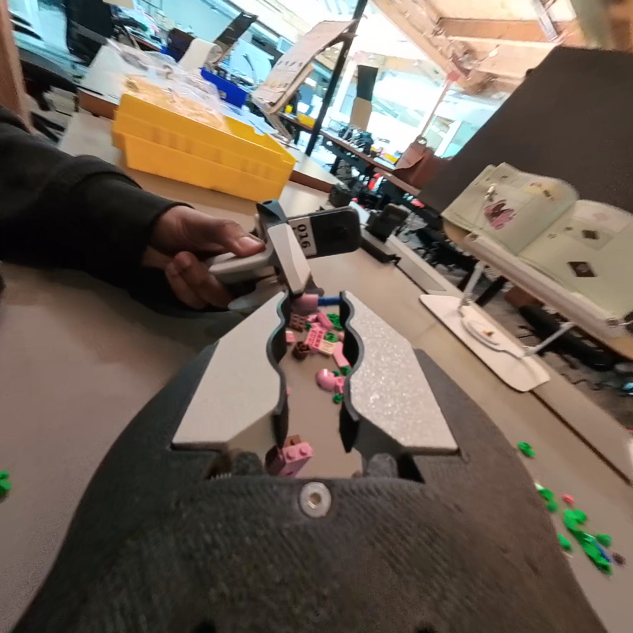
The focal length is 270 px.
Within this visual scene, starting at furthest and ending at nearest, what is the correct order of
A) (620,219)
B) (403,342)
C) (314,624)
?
1. (620,219)
2. (403,342)
3. (314,624)

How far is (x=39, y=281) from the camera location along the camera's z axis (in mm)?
212

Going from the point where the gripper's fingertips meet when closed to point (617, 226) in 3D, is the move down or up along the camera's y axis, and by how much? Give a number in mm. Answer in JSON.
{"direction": "up", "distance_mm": 94}

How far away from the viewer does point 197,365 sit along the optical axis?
8.5cm

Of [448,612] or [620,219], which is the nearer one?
[448,612]

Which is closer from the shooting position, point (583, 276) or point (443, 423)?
point (443, 423)

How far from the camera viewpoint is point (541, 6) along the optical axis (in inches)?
132.71

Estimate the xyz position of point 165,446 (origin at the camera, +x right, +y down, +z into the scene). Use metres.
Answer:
(-0.035, 0.031, 0.062)

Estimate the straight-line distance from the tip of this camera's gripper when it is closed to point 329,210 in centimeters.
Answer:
14.5

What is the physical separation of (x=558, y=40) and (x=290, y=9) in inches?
167.75

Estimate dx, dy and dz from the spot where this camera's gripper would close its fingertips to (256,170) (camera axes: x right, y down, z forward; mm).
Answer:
(-114, -261, 350)

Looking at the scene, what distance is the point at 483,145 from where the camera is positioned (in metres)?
0.436

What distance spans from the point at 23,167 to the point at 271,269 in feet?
0.684

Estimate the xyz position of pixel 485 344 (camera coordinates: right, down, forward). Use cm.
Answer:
(29.1, 4.7, 45.8)

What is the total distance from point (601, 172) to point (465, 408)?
0.475 meters

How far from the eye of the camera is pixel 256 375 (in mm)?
82

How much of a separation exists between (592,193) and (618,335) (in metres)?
0.185

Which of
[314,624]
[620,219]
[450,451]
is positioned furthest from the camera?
[620,219]

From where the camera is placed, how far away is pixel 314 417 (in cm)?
21.9

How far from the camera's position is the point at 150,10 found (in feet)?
13.924

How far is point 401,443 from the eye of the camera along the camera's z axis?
0.208 feet

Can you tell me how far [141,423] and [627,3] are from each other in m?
4.849

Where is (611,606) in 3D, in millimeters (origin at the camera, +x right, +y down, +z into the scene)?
(220, 216, 198)

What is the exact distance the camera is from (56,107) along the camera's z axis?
1.797 m

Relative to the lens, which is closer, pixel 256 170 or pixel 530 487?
pixel 530 487

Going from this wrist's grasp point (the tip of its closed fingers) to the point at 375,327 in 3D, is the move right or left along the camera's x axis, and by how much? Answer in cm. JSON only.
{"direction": "right", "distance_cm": 2.3}

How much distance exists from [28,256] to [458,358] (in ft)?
1.636
